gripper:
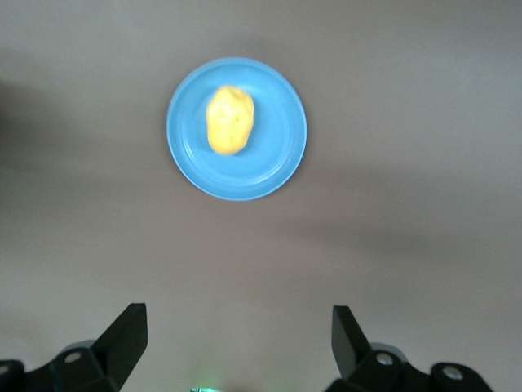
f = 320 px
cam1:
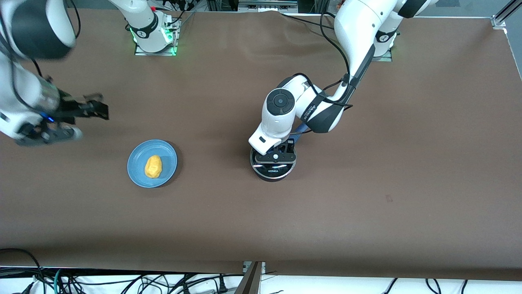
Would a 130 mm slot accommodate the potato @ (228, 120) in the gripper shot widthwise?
yes

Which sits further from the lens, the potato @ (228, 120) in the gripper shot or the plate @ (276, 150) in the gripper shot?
the plate

